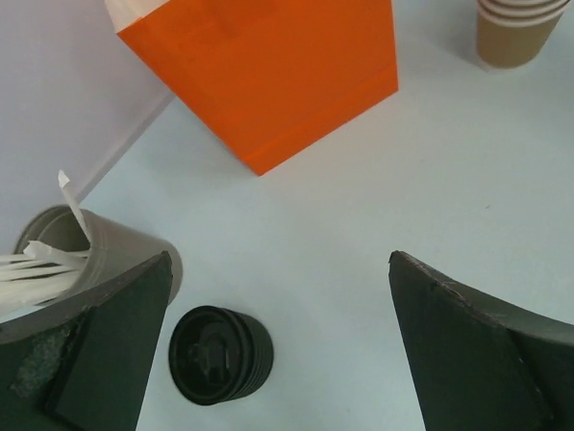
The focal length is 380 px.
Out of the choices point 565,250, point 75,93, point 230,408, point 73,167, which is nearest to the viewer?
point 565,250

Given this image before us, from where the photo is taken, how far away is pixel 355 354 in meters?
0.393

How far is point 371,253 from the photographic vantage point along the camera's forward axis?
41.9cm

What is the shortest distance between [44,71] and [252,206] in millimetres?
309

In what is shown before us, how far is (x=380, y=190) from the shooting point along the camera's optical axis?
0.438m

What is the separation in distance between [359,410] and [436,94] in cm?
36.5

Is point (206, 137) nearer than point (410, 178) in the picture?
No

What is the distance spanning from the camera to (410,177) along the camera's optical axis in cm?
43.1

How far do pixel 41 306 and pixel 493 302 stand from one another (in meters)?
0.387

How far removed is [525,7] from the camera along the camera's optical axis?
348 millimetres

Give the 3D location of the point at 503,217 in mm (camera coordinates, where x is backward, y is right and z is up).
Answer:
(-388, 224, -3)

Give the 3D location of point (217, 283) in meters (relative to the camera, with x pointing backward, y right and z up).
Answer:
(-0.467, -0.086, -0.084)

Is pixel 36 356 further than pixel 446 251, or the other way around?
pixel 446 251

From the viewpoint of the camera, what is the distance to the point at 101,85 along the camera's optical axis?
0.524 metres

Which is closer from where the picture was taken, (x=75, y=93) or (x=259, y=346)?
(x=259, y=346)

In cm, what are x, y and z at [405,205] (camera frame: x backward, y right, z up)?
(-42.3, 13.3, 1.1)

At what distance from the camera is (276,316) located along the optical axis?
431 millimetres

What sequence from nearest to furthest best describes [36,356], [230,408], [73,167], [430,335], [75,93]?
1. [36,356]
2. [430,335]
3. [230,408]
4. [75,93]
5. [73,167]

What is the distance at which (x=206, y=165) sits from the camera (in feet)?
1.728

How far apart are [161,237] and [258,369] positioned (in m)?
0.239

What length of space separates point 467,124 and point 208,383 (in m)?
0.393

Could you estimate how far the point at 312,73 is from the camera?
0.374 metres
